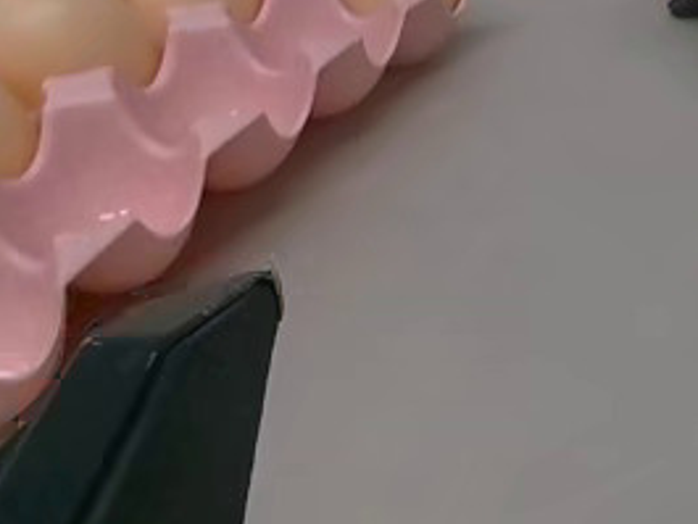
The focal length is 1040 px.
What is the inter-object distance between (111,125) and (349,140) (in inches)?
2.86

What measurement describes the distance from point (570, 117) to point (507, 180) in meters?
0.040

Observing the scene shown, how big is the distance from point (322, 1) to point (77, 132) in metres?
0.094

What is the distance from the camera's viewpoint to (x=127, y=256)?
0.233 m

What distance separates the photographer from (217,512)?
0.086 meters

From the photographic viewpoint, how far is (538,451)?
198 millimetres

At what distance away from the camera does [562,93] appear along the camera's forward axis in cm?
31.6

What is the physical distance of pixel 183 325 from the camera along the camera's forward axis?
0.279 ft

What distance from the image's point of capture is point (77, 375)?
0.260 feet

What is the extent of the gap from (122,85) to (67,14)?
27 mm

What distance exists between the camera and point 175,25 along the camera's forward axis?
0.291m

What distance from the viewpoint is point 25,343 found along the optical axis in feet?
0.726

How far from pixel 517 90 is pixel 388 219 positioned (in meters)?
0.078

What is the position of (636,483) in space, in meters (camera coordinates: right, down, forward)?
(0.053, 0.041, 0.188)

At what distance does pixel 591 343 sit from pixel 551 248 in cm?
3.7

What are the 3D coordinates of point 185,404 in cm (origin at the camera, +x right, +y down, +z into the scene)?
(-1.2, 1.0, 7.9)

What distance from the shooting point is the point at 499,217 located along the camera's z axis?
0.266 meters

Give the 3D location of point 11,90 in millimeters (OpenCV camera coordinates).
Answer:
(-83, -43, 275)
